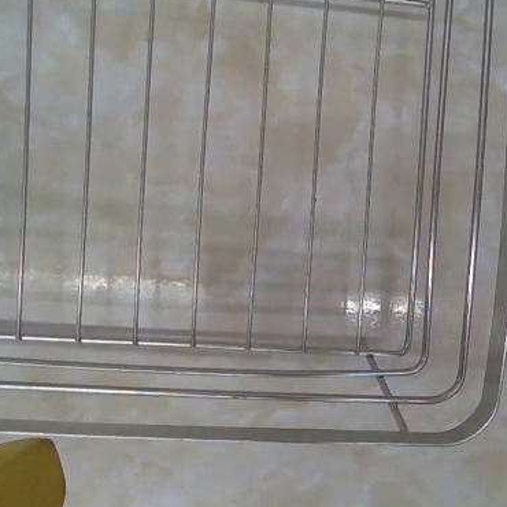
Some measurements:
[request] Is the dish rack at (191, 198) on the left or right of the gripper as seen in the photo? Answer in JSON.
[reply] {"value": "left"}
